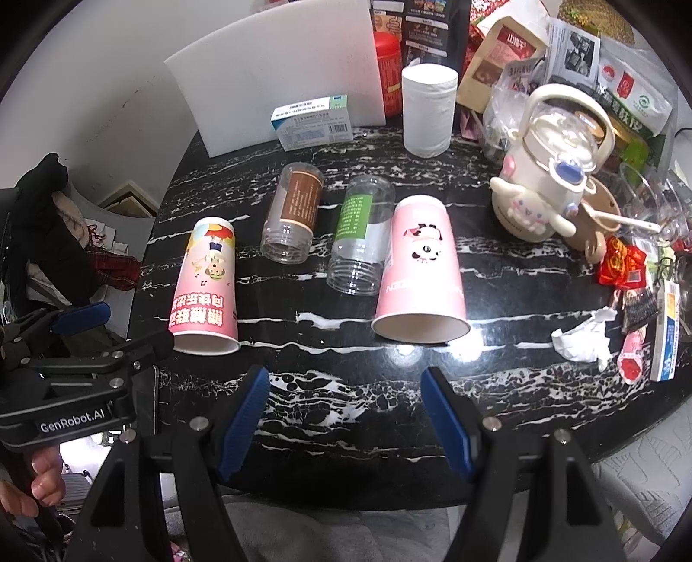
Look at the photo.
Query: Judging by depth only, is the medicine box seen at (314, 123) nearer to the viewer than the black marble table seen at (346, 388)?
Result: No
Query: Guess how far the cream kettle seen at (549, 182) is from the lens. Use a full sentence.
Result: The cream kettle seen at (549, 182) lies at roughly 0.175 m from the camera.
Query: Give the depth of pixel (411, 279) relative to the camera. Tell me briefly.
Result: The distance between the lens and pixel (411, 279) is 0.209 m.
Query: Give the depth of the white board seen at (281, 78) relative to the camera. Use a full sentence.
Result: The distance between the camera and the white board seen at (281, 78) comes out to 0.298 m.
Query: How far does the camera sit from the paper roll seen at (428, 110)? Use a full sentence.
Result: The paper roll seen at (428, 110) has a depth from the camera of 0.262 m.
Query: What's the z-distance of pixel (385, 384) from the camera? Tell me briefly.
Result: The depth of pixel (385, 384) is 0.262 m.
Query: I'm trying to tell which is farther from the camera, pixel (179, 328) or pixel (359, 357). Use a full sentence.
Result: Of pixel (179, 328) and pixel (359, 357), the camera is farther from pixel (359, 357).
